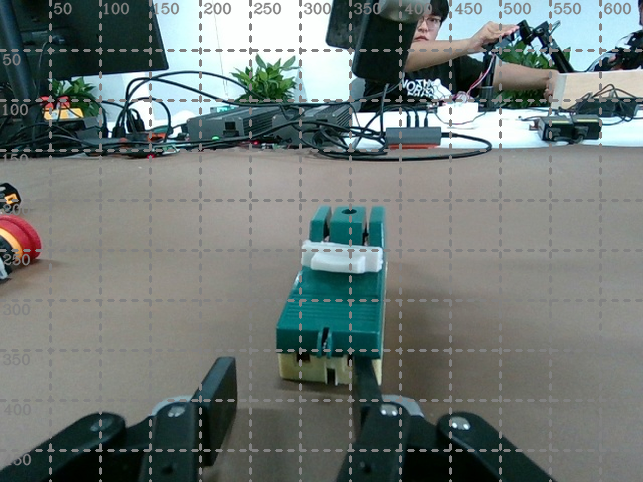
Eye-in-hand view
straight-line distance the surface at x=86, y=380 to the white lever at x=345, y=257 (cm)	13.2
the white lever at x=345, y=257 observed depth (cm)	18.0
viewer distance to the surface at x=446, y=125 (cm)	89.3
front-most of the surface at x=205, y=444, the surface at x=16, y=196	surface at x=205, y=444
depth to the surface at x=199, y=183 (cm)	50.3
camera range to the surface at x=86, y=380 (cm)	17.8
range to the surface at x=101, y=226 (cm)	37.1
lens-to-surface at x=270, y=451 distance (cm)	13.9
